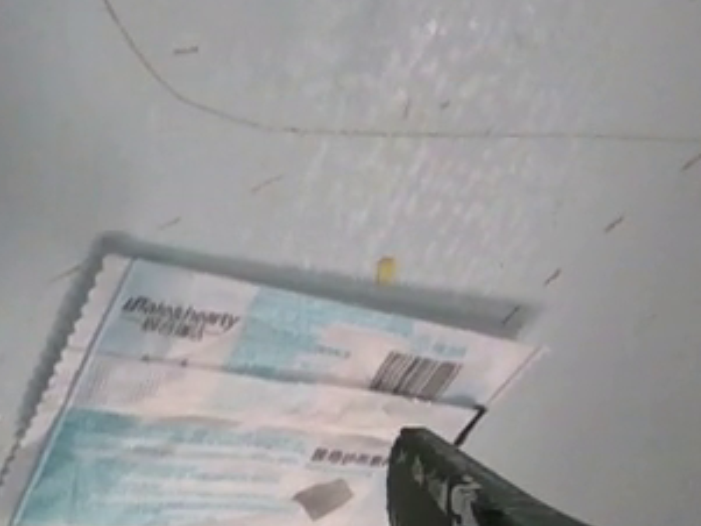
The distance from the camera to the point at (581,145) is 8 in.
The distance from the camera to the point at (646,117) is 8 in.
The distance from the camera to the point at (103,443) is 7 in.
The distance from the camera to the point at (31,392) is 6 in.
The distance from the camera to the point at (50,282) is 6 in.
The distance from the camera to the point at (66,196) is 6 in.
